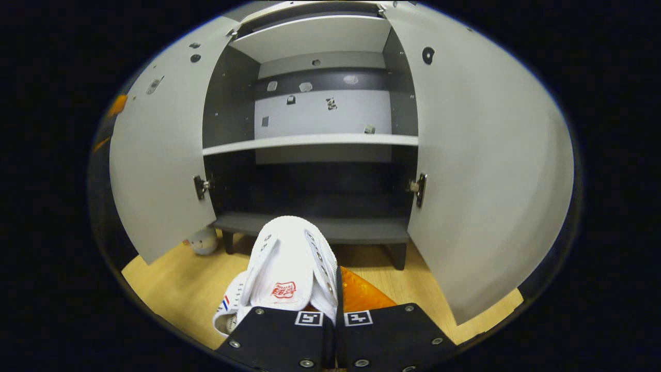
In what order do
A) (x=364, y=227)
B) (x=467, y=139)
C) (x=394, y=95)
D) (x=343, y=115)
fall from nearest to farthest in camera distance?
(x=467, y=139), (x=364, y=227), (x=394, y=95), (x=343, y=115)

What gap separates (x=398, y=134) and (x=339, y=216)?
30.3 cm

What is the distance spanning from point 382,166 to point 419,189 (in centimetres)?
28.1

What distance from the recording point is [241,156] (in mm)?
470

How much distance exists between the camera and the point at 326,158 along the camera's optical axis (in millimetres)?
532

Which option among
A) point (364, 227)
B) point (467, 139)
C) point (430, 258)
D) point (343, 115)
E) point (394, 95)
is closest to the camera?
point (467, 139)

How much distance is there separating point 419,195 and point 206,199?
0.45 metres

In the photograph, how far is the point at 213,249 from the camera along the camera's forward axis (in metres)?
0.37

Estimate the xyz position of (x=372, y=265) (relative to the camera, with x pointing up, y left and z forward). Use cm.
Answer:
(-21.3, -10.3, 36.5)

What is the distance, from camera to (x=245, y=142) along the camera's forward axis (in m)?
0.28

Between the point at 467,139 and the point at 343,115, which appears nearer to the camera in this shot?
the point at 467,139

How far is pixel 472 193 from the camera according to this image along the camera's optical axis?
0.398 ft

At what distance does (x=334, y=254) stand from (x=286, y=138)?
0.34 metres

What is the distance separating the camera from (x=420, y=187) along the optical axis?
0.25 meters

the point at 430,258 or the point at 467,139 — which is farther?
the point at 430,258

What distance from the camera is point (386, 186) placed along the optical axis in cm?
53.2

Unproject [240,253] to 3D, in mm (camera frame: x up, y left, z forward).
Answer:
(-210, 263, 392)

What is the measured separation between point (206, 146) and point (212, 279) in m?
0.38

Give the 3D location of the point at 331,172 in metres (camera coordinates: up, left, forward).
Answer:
(0.067, 0.001, 0.541)

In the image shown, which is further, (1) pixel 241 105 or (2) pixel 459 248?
(1) pixel 241 105

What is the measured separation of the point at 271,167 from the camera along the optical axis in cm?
55.7

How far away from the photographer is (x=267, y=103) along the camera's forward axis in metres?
0.49

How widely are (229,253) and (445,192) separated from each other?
531mm
